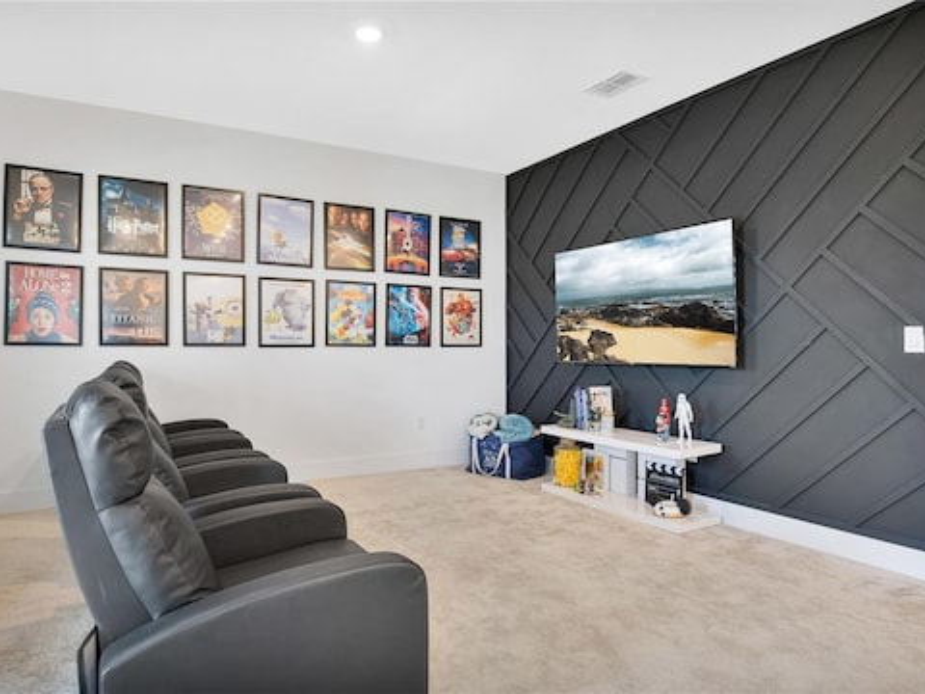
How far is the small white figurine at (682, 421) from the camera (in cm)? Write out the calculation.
Endpoints: (683, 393), (683, 443)
Actual size: about 32.3 cm
Size in the image = 443 - 393 = 50 px
Focal length: about 590 px
Depth = focal length * actual size / size in the image = 590 * 32.3 / 50 = 381.1 cm
